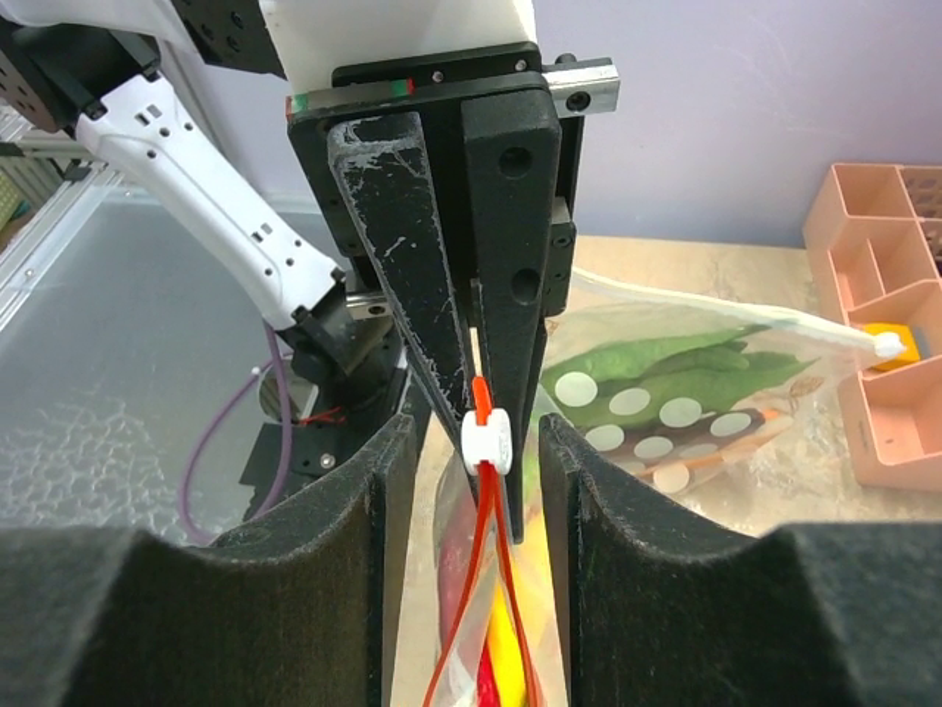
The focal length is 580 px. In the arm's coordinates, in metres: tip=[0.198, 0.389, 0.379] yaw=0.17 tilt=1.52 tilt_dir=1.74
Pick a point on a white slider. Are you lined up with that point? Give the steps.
White slider: at (487, 438)
Where the gripper would land if it went straight down: (476, 422)
Gap right in the image: about 0.003 m
Gap up in the image: about -0.006 m
Image right, in the arm's axes = (cos(yaw), sin(yaw)) = (cos(0.17), sin(0.17)) = (0.986, 0.169)
Image up, in the arm's axes = (-sin(yaw), cos(yaw)) = (-0.169, 0.986)
Move = gap right * image right + gap up * image up = 0.003 * (0.986, 0.169) + (-0.006) * (-0.169, 0.986) = (0.004, -0.005) m
Goal = tip + move = (0.198, 0.389) + (0.004, -0.005) = (0.202, 0.384) m
Distance to move = sqrt(0.004^2 + (-0.005)^2) = 0.006 m
Lined up (within 0.02 m)? 0.006 < 0.02, so yes
